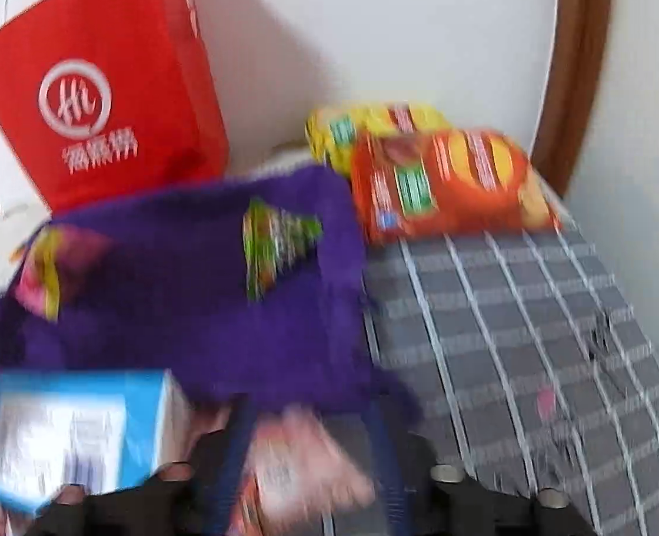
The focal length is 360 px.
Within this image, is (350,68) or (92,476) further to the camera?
(350,68)

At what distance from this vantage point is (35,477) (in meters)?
0.12

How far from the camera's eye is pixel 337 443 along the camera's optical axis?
19.6 cm

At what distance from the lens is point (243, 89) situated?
403 mm

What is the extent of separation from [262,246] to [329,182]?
9.0 centimetres

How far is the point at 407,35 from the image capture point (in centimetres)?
37.4

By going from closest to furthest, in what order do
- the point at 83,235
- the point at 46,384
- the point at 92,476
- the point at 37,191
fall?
the point at 92,476, the point at 46,384, the point at 83,235, the point at 37,191

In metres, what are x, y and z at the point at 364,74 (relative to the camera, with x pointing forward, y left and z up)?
(0.410, -0.046, 0.245)

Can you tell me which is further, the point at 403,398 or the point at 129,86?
the point at 129,86

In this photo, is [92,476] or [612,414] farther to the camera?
[612,414]

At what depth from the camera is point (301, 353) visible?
0.769 ft

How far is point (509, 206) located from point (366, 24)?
26.9 centimetres

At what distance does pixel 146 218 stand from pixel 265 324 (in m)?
0.18

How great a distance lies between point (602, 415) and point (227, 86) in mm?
500

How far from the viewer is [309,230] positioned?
0.955 feet

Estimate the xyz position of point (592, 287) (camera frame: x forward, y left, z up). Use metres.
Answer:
(0.268, -0.241, -0.009)

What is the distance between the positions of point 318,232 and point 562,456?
0.24 m

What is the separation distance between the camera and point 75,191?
1.099ft

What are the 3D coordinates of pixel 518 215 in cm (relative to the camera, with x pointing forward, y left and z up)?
(29.6, -17.1, 5.1)

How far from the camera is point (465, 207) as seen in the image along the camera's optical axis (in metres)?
0.29

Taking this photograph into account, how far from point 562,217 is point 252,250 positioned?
1.056 ft

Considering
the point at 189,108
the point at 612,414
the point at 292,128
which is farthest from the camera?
the point at 292,128

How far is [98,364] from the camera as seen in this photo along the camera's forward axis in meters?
0.23
